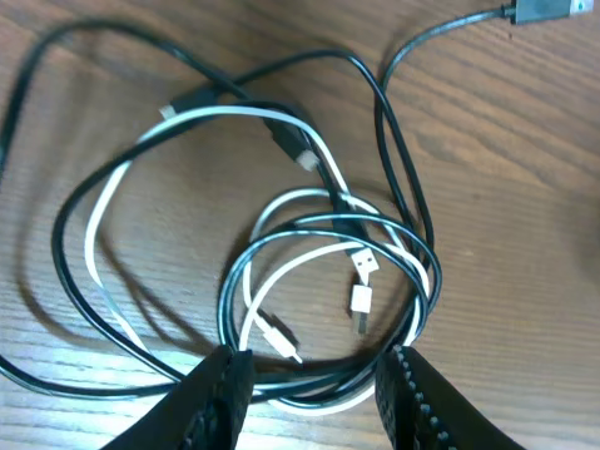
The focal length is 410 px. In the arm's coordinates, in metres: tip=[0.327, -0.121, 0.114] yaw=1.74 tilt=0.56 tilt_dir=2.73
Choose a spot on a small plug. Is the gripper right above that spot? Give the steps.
Small plug: at (361, 290)
Spot straight below the gripper: (236, 292)
Error right in the image: about 0.071 m
Error up in the image: about -0.002 m
Image right, in the arm's axes = (cos(yaw), sin(yaw)) = (cos(1.74), sin(1.74)) = (-0.168, 0.986)
Image up, in the arm's axes = (-sin(yaw), cos(yaw)) = (-0.986, -0.168)
Move = error right * image right + error up * image up = 0.071 * (-0.168, 0.986) + (-0.002) * (-0.986, -0.168) = (-0.010, 0.070) m
New position = tip + move = (0.327, -0.121) + (-0.010, 0.070) = (0.317, -0.051) m
Distance to move = sqrt((-0.010)^2 + 0.070^2) = 0.071 m
Lined up (within 0.02 m)? 0.071 >= 0.02, so no
